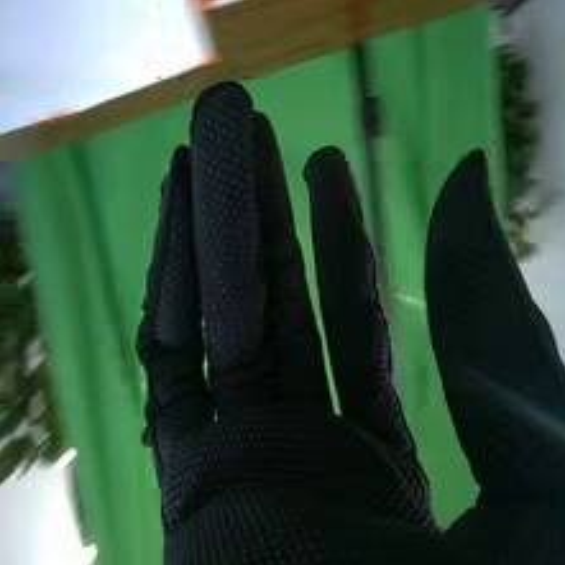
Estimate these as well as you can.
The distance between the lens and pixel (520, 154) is 223.7 cm.
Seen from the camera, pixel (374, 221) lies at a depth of 39.3 cm.
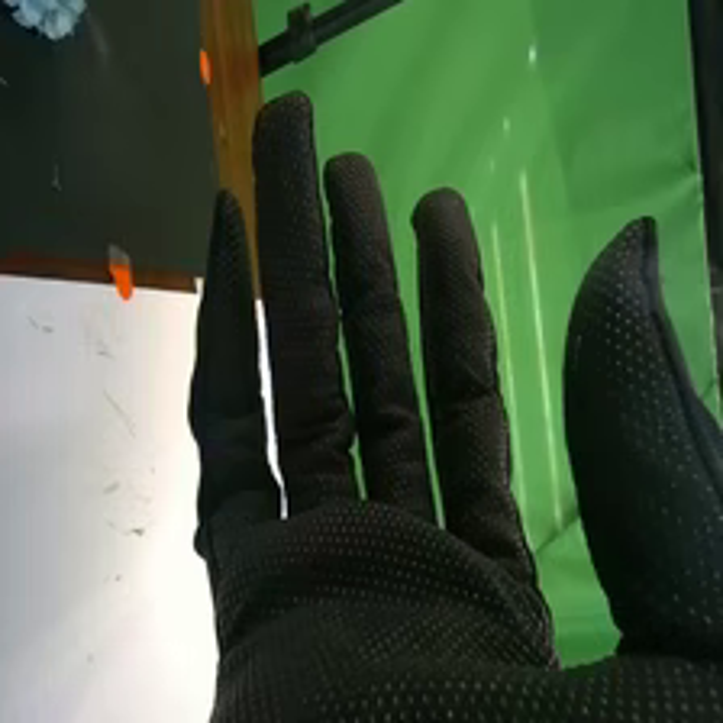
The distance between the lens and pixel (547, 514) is 123.5 cm.
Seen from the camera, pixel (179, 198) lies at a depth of 28.2 cm.
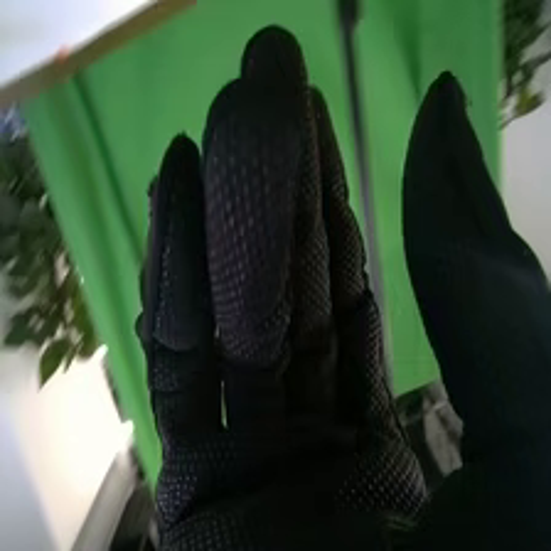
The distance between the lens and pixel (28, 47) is 28.9 cm.
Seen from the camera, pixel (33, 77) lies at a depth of 33.5 cm.
